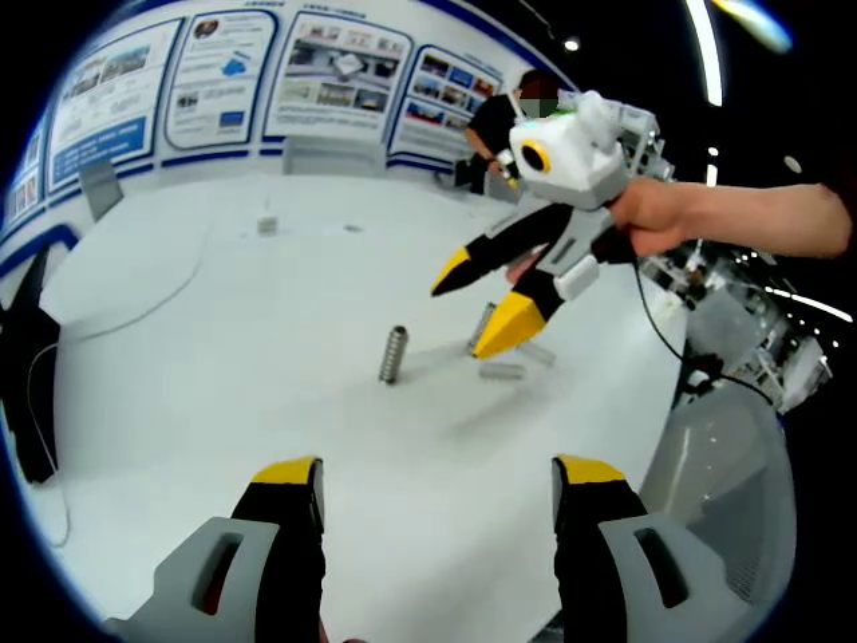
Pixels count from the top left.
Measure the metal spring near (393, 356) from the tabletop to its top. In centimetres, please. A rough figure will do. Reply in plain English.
As it sits, the metal spring near (393, 356) is 6cm tall.
